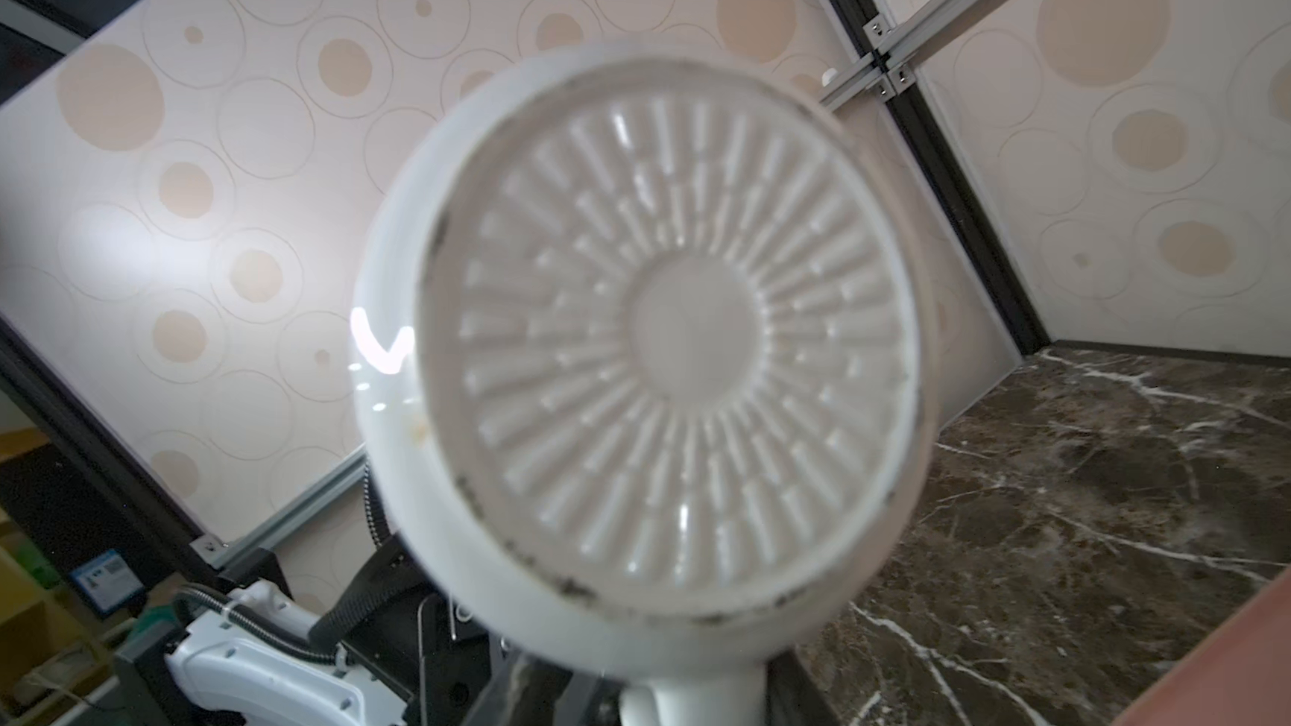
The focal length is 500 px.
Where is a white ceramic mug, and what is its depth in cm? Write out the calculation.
Position in the image: (644, 329)
Edge pixels: (514, 640), (775, 82)
Size in the image = √((775 - 514)² + (640 - 82)²) = 616 px
Real size ≈ 7.1 cm
Depth = focal length · real size / size in the image = 500 · 7.1 / 616 = 5.8 cm
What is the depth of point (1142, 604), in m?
0.362
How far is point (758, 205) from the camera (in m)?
0.062
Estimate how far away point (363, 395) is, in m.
0.064
